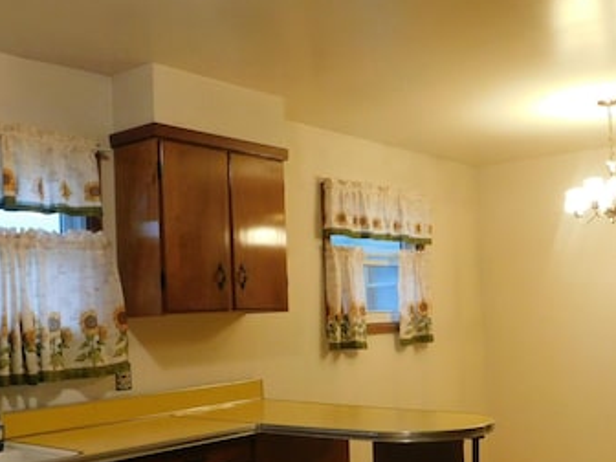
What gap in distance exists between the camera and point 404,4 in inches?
112

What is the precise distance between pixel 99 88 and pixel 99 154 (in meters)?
0.31

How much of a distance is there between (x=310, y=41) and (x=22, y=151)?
1.23m

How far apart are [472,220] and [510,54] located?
263 cm

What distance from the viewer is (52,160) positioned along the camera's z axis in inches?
131

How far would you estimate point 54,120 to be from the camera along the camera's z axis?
3471mm

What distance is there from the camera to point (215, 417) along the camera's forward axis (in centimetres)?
345

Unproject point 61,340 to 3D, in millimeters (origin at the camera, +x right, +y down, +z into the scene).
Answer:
(-999, 454, 3212)

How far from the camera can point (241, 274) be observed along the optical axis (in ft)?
12.0

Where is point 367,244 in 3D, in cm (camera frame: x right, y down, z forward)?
(40, 9, 499)

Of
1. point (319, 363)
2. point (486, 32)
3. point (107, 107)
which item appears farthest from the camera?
point (319, 363)

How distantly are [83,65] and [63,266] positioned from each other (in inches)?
35.0

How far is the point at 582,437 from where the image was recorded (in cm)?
520

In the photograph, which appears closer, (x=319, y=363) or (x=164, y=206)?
(x=164, y=206)

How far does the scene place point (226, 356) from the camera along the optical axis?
394 cm

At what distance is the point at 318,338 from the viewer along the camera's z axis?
4.50 m

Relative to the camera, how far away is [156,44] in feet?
10.7

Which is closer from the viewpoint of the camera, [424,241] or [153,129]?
[153,129]

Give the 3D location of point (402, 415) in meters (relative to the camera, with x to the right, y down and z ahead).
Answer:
(0.38, 0.74, 2.99)

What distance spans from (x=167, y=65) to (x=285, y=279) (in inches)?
44.8

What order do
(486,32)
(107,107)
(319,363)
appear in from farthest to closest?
1. (319,363)
2. (107,107)
3. (486,32)

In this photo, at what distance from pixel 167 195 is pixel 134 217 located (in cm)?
20

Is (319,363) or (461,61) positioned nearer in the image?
(461,61)
